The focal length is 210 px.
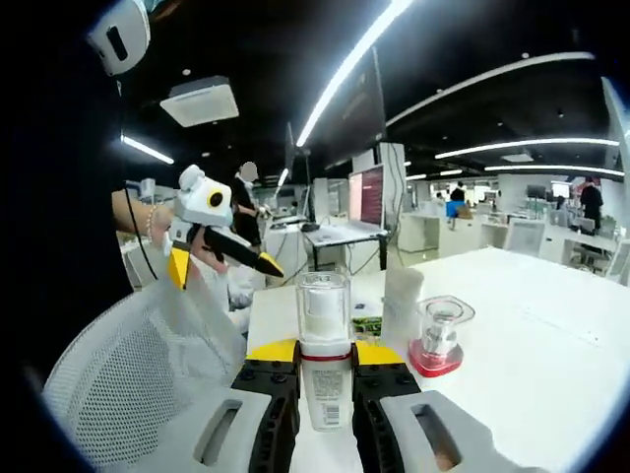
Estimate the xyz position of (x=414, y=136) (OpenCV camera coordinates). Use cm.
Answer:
(214.6, -267.3, 424.6)

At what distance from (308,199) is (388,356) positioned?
60.83 inches

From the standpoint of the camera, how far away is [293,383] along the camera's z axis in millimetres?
63

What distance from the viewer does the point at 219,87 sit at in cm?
163.7

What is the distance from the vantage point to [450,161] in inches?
202.81

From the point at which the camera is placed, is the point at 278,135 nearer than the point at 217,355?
No

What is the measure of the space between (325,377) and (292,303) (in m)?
0.442

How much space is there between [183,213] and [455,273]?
2.479 feet

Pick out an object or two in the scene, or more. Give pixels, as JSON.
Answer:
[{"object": "white mesh-backed office chair", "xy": [128, 380]}]

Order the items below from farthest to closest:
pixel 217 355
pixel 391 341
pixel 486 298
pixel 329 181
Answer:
1. pixel 329 181
2. pixel 486 298
3. pixel 217 355
4. pixel 391 341

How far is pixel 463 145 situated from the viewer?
13.731 ft

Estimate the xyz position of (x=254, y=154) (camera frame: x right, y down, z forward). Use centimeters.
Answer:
(-185.1, -234.4, 471.5)

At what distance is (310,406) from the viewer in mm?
104

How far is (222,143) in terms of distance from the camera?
3856 millimetres

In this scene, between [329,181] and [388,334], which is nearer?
[388,334]

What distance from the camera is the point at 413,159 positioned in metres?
5.383

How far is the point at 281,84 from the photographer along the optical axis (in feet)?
7.317

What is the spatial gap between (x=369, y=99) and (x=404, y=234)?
11.799ft
